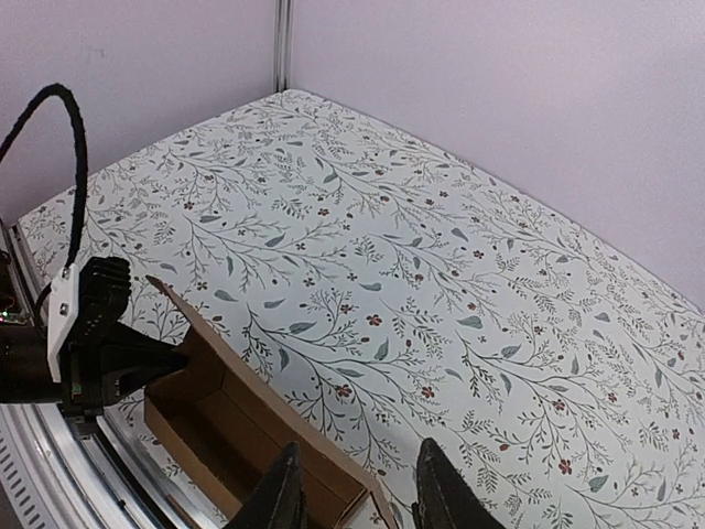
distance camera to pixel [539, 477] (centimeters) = 31
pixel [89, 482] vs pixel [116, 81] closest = pixel [89, 482]
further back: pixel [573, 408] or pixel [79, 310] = pixel [573, 408]
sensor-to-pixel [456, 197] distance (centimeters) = 62
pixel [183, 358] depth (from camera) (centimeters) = 27
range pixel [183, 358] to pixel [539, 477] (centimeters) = 36
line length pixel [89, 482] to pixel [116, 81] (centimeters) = 65
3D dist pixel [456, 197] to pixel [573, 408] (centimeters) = 39
